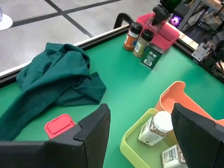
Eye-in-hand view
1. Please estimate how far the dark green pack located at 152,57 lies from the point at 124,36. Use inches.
7.7 inches
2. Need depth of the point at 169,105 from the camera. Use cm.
48.6 centimetres
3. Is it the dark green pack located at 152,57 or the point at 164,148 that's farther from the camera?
the dark green pack located at 152,57
